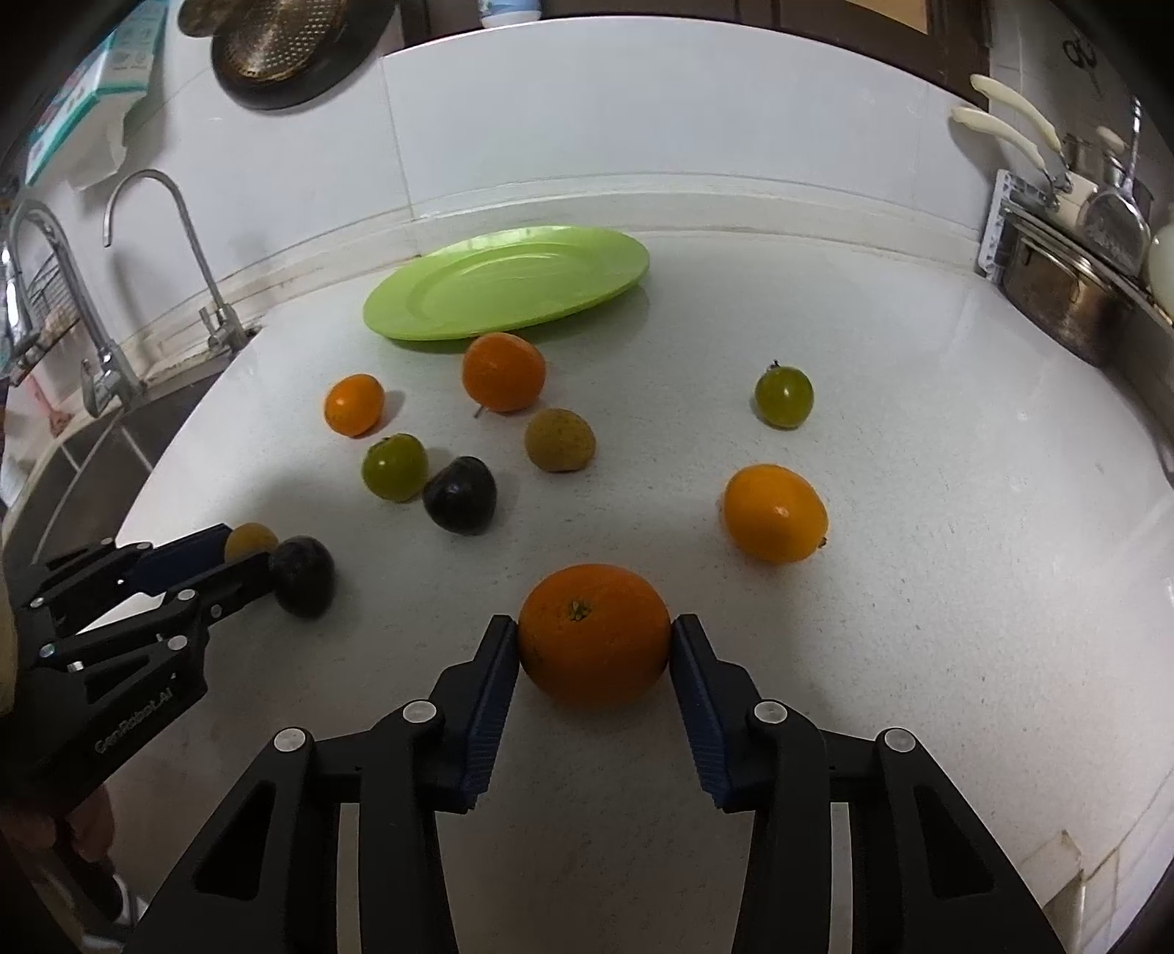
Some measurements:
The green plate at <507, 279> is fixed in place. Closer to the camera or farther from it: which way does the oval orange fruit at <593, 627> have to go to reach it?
farther
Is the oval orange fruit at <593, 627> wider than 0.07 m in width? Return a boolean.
false
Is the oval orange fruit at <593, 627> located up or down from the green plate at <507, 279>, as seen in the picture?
down
